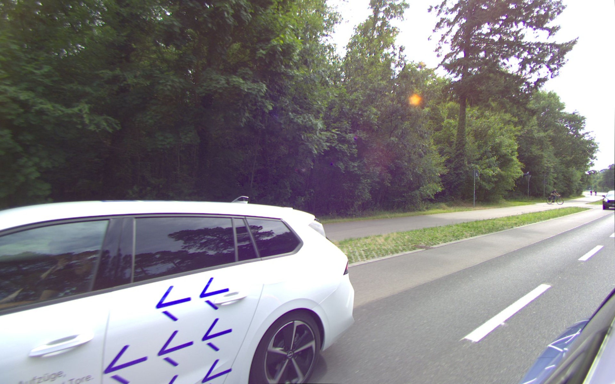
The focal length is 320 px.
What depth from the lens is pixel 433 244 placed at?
906cm

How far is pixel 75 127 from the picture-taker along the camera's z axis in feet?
32.3

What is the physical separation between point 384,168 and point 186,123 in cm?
1257

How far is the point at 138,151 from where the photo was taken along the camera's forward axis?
67.6 ft

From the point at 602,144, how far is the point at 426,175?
183 feet

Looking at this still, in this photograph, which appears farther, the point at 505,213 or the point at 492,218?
the point at 505,213

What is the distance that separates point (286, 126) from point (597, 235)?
11.3 metres

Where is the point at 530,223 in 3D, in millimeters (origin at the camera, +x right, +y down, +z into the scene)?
(10695, 1604, 14951)

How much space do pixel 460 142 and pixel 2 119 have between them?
29.2 meters

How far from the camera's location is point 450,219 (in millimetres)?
15839

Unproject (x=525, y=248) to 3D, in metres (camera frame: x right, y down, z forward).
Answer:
(5.90, 1.54, 8.46)

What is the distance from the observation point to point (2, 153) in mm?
7451

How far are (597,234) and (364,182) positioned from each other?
892 cm

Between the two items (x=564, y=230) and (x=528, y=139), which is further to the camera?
(x=528, y=139)

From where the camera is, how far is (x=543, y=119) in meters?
57.1

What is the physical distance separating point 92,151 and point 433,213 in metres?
18.6

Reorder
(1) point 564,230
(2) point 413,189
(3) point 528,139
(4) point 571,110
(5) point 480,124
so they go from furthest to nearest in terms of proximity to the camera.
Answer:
(4) point 571,110
(3) point 528,139
(5) point 480,124
(2) point 413,189
(1) point 564,230

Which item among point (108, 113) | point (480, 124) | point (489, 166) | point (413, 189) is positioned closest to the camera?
point (108, 113)

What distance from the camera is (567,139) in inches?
2237

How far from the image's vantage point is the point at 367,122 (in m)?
17.2

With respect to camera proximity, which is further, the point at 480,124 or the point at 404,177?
the point at 480,124

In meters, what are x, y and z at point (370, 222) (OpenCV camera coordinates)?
(2.88, 1.44, 13.77)

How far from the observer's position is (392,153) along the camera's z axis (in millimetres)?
19088
